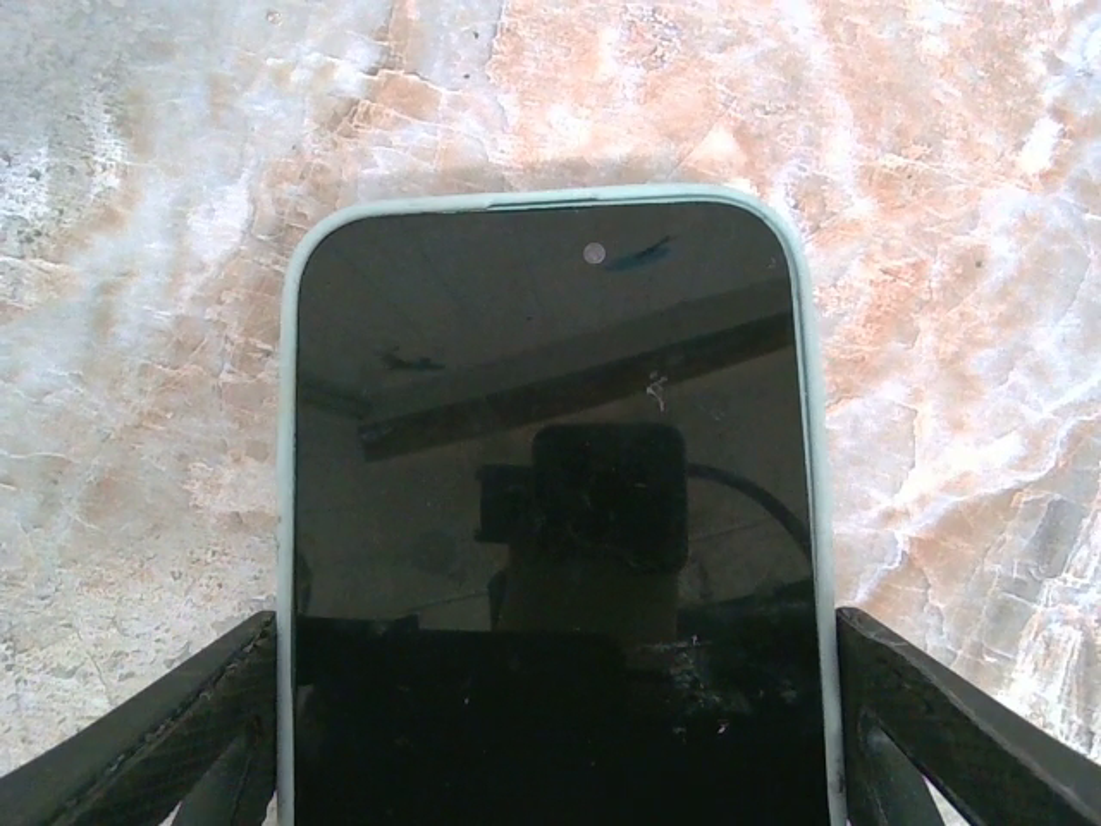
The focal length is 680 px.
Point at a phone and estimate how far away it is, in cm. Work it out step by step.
Location: (556, 577)
Edge pixels: (283, 506), (827, 504)
Apparent span = √((827 − 283)² + (506 − 504)²) = 544 px
True span ≈ 7.4 cm
Depth = focal length × true span / apparent span = 680 × 7.4 / 544 = 9.2 cm
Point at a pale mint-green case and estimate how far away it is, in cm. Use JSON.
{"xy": [659, 193], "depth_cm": 9.7}
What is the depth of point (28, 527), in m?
0.10
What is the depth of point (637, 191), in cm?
9.7
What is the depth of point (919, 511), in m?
0.10
